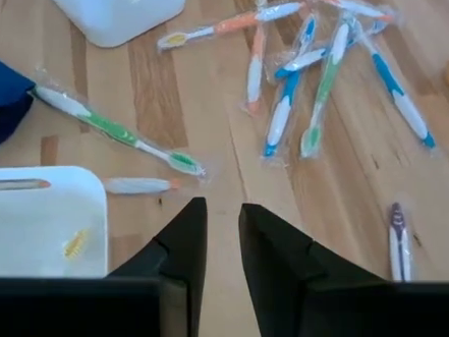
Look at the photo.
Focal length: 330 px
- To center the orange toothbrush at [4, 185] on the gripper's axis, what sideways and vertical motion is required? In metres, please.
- It's 0.139 m to the left and 0.043 m down.
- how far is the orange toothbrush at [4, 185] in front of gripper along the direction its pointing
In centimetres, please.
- 10.6 cm more.
